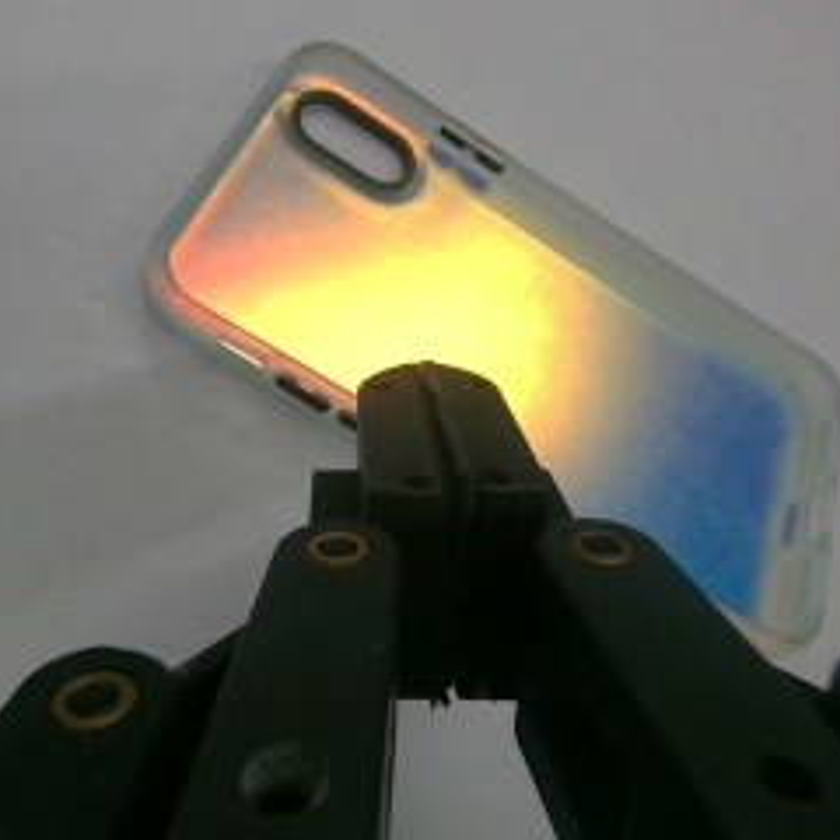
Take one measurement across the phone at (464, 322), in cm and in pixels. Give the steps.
Physical size ≈ 15.9 cm
Edges: (216, 158), (824, 559)
Size in the image = √((824 - 216)² + (559 - 158)²) = 728 px
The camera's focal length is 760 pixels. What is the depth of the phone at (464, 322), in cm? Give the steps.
Depth = focal length · physical size / size in the image = 760 · 15.9 / 728 = 16.6 cm
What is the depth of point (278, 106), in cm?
16.5
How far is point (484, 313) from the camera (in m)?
0.163
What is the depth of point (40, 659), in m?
0.115
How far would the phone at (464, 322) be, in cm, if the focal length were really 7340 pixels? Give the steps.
Depth = focal length · physical size / size in the image = 7340 · 15.9 / 728 = 160.3 cm
